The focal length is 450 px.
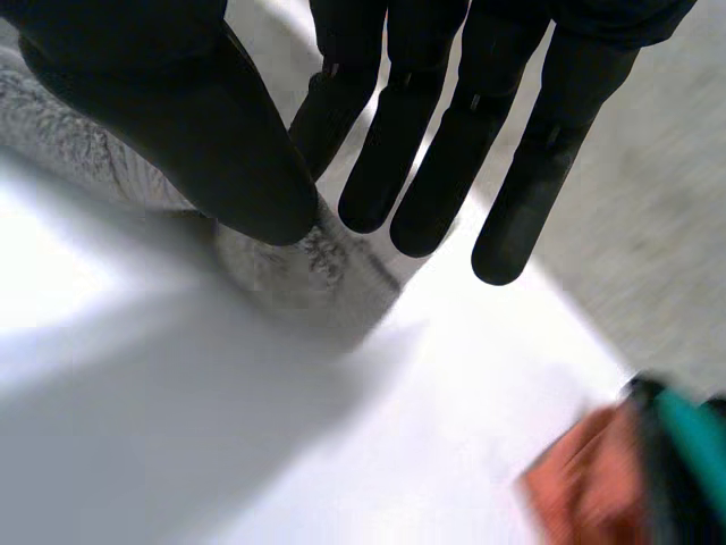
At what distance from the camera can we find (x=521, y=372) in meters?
0.411

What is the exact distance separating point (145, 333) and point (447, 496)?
173 mm

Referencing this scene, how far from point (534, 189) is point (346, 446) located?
0.149 m

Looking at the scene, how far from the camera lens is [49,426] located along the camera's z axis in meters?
0.134

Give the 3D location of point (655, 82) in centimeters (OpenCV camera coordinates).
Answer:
(32.5, -20.5, 48.6)

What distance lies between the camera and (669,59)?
47.7cm

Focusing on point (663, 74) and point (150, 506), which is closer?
point (150, 506)

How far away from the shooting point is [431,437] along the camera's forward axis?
25.9 cm

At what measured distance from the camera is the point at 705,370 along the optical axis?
511 millimetres

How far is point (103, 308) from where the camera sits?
17.0 centimetres

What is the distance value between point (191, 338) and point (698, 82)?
0.563m

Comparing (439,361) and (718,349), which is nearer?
(439,361)

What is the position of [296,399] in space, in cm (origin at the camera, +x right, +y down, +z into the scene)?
(-2.9, 6.0, 20.7)

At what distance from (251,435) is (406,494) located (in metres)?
0.087

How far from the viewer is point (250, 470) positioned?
0.558 ft

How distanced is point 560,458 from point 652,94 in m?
0.416

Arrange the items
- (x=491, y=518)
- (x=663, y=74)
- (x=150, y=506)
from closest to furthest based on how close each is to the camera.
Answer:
1. (x=150, y=506)
2. (x=491, y=518)
3. (x=663, y=74)

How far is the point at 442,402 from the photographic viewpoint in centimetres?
28.9

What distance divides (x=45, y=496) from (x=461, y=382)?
25.8 centimetres

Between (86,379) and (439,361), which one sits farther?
(439,361)

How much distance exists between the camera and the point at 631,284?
0.531 metres

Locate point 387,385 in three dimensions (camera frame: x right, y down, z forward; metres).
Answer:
(0.016, 0.068, 0.260)

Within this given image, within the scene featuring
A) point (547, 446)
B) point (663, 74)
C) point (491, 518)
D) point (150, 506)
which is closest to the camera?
point (150, 506)
